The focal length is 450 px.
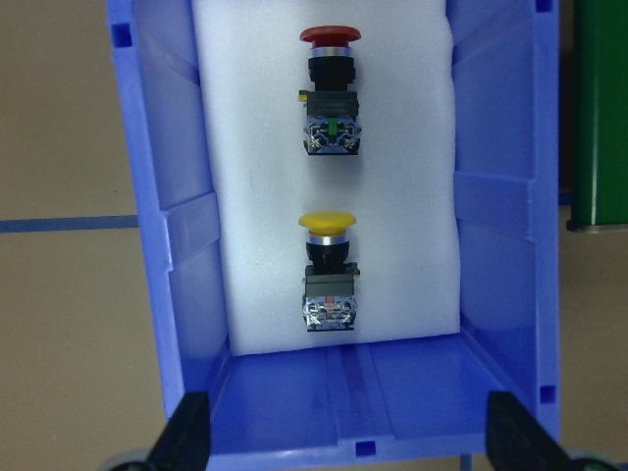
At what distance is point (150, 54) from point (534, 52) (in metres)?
0.183

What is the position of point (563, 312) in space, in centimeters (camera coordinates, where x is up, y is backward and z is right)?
(-6.1, -35.6, 19.3)

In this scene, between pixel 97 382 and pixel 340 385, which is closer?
pixel 340 385

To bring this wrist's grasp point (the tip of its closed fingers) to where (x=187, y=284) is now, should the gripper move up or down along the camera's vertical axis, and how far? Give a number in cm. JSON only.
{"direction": "up", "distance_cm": 3.1}

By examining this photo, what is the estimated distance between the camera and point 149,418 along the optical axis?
0.361m

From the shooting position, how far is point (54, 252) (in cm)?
33.6

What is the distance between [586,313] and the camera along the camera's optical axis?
1.171 ft

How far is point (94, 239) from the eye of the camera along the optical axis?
0.335 m

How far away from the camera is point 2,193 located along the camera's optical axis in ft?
1.064

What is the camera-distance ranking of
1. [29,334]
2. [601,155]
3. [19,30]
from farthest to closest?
1. [29,334]
2. [19,30]
3. [601,155]

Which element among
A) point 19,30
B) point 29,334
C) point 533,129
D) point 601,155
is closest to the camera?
point 533,129

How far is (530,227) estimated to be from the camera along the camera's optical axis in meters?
0.221

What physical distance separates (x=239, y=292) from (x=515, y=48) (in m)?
0.232

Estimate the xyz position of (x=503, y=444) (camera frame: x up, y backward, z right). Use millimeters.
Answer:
(-61, -132, 54)

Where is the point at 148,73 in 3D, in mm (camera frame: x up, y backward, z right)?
(78, -220, -82)

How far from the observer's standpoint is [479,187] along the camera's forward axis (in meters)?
0.278

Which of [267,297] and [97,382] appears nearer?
[267,297]

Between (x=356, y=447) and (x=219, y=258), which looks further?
(x=219, y=258)

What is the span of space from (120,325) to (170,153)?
0.168 m

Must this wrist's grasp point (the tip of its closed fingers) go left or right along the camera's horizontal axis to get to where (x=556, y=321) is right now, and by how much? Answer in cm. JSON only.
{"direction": "right", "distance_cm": 10.7}

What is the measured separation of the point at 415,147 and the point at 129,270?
8.96 inches

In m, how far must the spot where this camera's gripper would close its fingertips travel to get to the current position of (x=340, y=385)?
0.133

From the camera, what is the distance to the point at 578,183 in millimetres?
286

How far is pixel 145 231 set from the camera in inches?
8.73

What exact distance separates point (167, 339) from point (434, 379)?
0.166 m

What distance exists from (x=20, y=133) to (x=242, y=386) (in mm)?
235

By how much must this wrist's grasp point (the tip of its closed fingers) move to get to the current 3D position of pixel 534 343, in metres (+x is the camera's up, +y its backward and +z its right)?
(0.003, -0.069, 0.097)
